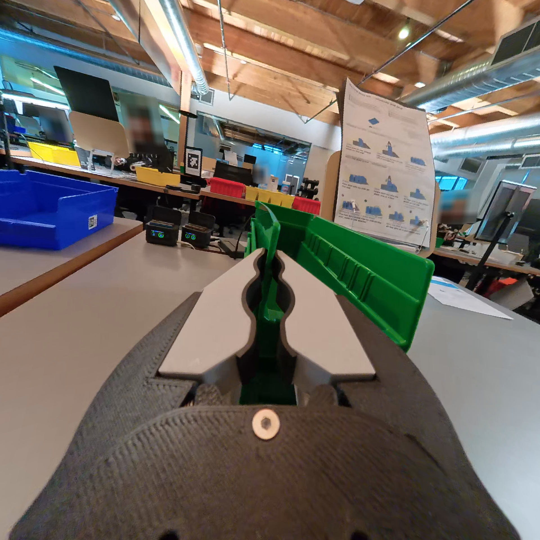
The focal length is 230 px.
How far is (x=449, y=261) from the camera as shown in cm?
244.8

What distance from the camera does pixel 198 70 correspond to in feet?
14.990

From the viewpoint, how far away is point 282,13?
3.362 meters

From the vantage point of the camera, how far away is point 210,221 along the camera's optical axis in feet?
2.236

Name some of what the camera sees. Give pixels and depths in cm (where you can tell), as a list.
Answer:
- blue bin (52, 207)
- top green bin (365, 277): 18.8 cm

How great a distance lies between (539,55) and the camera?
215.4 cm

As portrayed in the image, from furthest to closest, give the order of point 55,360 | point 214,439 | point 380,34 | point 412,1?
point 380,34 > point 412,1 > point 55,360 > point 214,439

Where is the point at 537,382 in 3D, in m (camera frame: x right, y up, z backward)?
(0.469, -0.198, -0.397)

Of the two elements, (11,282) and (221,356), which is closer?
(221,356)

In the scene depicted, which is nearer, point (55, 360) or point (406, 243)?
point (55, 360)

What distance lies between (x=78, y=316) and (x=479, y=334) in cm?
78.8

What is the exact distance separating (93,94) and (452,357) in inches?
84.02

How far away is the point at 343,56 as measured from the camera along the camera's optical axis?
370.1 centimetres

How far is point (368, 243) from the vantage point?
0.201 m

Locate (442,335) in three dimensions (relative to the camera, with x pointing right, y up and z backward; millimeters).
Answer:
(371, -141, -488)

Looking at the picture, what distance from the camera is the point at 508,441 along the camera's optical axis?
0.885 feet

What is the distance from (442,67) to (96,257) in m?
5.928

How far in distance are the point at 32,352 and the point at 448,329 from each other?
722 millimetres
